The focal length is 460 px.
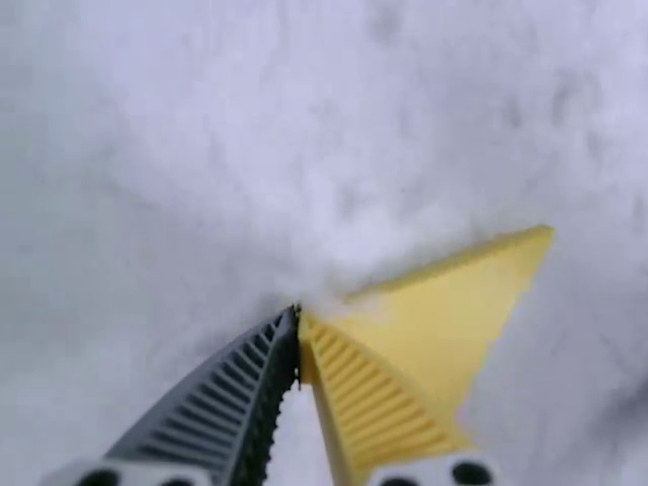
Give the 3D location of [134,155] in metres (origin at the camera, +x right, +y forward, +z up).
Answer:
(-0.049, 0.117, 0.023)

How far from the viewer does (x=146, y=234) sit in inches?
4.78

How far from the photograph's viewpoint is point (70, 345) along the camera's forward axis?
0.413ft

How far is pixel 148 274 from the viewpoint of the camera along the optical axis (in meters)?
0.124

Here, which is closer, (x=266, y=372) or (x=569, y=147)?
(x=266, y=372)

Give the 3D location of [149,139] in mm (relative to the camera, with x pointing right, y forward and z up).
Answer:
(-44, 117, 27)

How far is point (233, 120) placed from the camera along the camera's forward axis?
0.387 ft

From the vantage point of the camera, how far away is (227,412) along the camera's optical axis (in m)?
0.089

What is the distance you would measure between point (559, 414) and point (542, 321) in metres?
0.032

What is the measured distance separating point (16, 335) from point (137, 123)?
0.218ft

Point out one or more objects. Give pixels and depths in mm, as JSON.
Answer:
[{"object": "yellow triangle", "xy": [456, 305], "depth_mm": 119}]

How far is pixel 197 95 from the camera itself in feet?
0.381

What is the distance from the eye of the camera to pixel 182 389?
0.308ft

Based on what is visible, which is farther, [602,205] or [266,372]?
[602,205]

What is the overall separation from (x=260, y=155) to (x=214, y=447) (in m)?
0.071

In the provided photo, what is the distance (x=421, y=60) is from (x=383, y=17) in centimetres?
1.4

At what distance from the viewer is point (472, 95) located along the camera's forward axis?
0.122 m
